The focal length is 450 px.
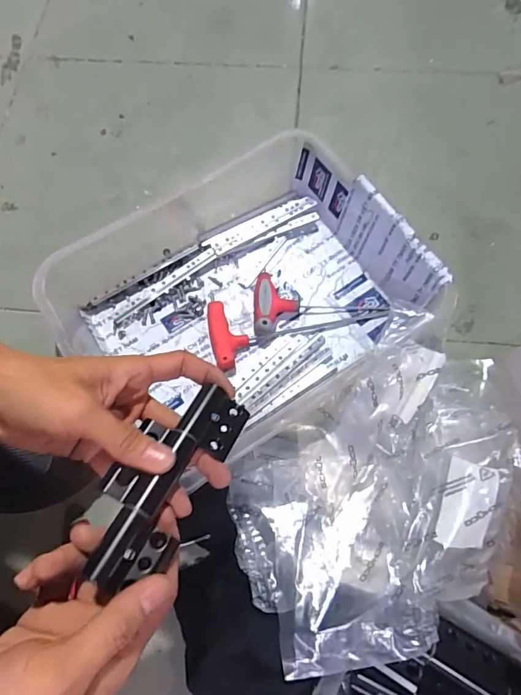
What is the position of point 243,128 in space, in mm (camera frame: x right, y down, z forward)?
(-22, -285, 587)

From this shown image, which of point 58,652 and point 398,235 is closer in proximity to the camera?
point 58,652

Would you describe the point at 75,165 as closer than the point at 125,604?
No

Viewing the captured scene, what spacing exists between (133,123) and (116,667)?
0.604m

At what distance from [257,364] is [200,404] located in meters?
0.173

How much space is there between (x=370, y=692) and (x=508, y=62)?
0.692 metres

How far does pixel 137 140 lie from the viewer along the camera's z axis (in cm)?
60.0

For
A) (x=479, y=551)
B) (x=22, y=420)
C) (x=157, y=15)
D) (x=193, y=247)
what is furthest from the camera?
(x=157, y=15)

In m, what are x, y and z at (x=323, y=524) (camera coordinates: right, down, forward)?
(0.050, 0.140, 0.357)

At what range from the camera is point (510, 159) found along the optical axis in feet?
1.741

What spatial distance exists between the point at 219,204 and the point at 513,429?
38.2 centimetres

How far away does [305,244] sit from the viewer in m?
0.519

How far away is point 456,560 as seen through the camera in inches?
12.10

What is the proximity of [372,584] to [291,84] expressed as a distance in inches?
22.96

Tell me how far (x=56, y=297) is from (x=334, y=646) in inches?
15.79

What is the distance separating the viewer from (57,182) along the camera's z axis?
0.578 m

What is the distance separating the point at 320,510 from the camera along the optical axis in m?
0.362

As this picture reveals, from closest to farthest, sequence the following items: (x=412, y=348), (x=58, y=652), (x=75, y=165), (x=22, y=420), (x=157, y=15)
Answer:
(x=58, y=652) → (x=22, y=420) → (x=412, y=348) → (x=75, y=165) → (x=157, y=15)

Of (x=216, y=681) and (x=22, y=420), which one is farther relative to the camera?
(x=216, y=681)

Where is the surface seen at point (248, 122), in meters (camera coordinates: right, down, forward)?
(-0.015, -0.292, 0.585)

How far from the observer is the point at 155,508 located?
0.878ft

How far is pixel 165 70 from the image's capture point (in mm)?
635

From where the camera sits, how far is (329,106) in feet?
1.860
